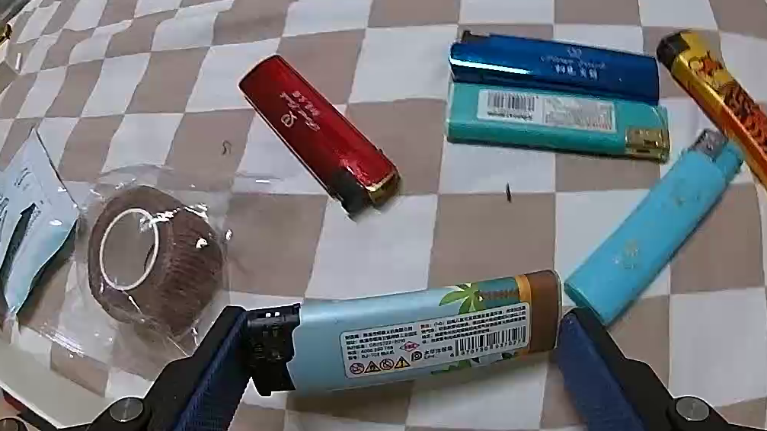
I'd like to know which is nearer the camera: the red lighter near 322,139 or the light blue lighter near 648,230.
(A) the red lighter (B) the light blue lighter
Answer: (B)
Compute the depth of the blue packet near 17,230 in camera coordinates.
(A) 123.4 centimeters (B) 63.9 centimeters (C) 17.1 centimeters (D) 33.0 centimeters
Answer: (C)
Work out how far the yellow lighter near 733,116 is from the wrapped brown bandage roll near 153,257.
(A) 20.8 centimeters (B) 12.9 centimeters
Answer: (A)
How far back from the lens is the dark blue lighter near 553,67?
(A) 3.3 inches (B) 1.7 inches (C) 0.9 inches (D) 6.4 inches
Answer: (D)
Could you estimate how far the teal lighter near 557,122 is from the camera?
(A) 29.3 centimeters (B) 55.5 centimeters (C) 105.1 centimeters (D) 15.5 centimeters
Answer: (D)
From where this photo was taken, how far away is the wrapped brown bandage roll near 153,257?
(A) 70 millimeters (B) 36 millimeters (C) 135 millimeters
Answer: (C)
